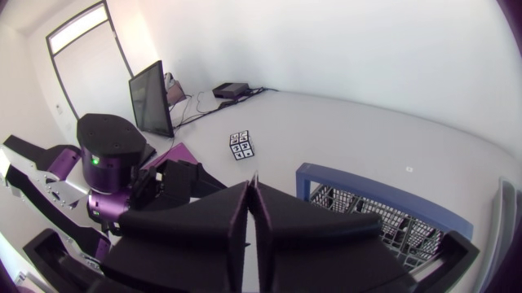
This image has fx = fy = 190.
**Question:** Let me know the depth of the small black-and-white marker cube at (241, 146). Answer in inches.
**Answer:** About 21.6 in

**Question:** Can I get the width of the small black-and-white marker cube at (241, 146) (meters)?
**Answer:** About 0.063 m

